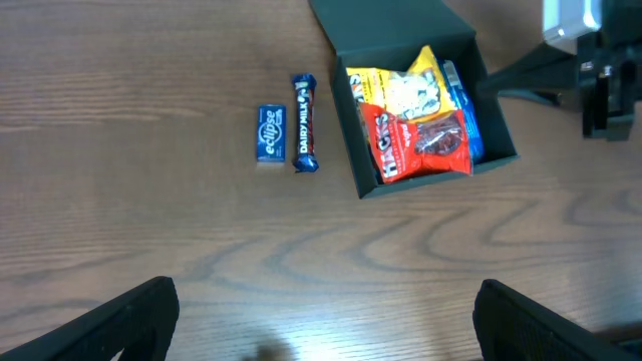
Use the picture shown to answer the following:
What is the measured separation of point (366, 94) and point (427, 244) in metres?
0.224

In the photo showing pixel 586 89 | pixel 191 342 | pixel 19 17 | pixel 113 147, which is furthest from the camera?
pixel 19 17

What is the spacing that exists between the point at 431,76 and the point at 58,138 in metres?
0.515

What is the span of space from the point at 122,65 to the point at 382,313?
0.507 meters

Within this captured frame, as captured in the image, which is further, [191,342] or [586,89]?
[191,342]

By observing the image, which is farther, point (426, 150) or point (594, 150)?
point (594, 150)

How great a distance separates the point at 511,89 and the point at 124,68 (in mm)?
496

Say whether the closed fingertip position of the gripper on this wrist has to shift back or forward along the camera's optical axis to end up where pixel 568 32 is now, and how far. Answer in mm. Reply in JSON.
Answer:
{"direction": "forward", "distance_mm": 85}

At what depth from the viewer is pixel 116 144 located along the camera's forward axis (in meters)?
0.444

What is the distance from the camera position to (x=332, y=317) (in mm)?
424

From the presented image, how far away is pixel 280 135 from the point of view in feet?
1.467

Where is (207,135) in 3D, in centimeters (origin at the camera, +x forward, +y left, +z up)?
(46.0, 16.4, 6.3)

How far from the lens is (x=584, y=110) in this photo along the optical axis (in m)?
0.249

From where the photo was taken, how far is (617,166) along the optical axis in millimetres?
516

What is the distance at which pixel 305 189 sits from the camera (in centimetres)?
45.7

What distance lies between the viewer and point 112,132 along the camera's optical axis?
448 mm

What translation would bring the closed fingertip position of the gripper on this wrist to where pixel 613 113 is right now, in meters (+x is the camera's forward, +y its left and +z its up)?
(0.118, -0.193, 0.078)

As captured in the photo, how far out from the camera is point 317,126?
480 millimetres

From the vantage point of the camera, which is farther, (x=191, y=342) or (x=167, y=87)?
(x=167, y=87)

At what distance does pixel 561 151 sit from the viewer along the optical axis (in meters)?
0.512

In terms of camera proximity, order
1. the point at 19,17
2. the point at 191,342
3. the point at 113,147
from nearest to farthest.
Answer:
the point at 191,342 → the point at 113,147 → the point at 19,17

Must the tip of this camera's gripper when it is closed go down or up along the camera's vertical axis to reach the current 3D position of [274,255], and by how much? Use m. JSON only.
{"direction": "down", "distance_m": 0.065}

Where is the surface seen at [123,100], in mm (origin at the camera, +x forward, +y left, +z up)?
(459, 283, 114)

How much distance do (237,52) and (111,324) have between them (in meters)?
0.488

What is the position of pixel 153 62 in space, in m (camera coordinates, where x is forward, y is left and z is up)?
(0.476, 0.249, 0.174)

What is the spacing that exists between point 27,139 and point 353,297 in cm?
48.6

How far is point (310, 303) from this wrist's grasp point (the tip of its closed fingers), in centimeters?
35.4
